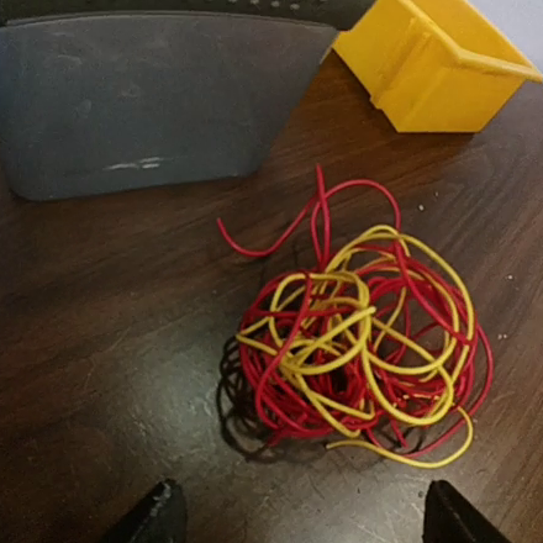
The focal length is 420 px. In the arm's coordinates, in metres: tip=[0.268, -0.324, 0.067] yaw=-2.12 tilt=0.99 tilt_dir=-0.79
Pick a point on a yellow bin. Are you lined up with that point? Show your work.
Yellow bin: pixel (433, 63)
Spot straight below the gripper: (253, 504)
Error right in the picture ≈ 0.079 m
Error up in the picture ≈ 0.228 m
Picture right, in the arm's axes = (cos(yaw), sin(yaw)) = (cos(-2.12), sin(-2.12)) = (-0.522, -0.853)
Picture up, in the arm's axes = (-sin(yaw), cos(yaw)) = (0.853, -0.522)
Move = error right · picture right + error up · picture up = 0.079 · (-0.522, -0.853) + 0.228 · (0.853, -0.522) = (0.153, -0.186) m
Goal = tip + move = (0.268, -0.324) + (0.153, -0.186) = (0.421, -0.510) m
Distance to move = √(0.153² + (-0.186)²) = 0.241 m
Lined up (within 0.02 m)? 0.241 ≥ 0.02, so no
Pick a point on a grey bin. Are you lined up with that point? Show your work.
Grey bin: pixel (112, 85)
Spot straight below the gripper: (253, 504)
Error right in the picture ≈ -0.072 m
Error up in the picture ≈ 0.110 m
Picture right, in the arm's axes = (cos(yaw), sin(yaw)) = (cos(-2.12), sin(-2.12)) = (-0.522, -0.853)
Picture up, in the arm's axes = (-sin(yaw), cos(yaw)) = (0.853, -0.522)
Move = error right · picture right + error up · picture up = -0.072 · (-0.522, -0.853) + 0.110 · (0.853, -0.522) = (0.131, 0.004) m
Goal = tip + move = (0.268, -0.324) + (0.131, 0.004) = (0.399, -0.320) m
Distance to move = √(0.131² + 0.004²) = 0.131 m
Lined up (within 0.02 m)? 0.131 ≥ 0.02, so no
